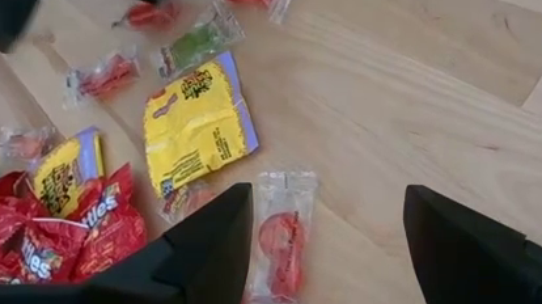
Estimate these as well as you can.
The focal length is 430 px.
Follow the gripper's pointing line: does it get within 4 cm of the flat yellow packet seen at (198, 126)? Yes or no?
No.
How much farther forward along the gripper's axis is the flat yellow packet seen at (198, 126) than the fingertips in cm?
16.0 cm.
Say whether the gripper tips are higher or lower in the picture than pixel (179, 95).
Lower.
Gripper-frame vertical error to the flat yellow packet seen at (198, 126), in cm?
Down: 4.1 cm.
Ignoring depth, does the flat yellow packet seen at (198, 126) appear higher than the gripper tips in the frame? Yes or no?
Yes.
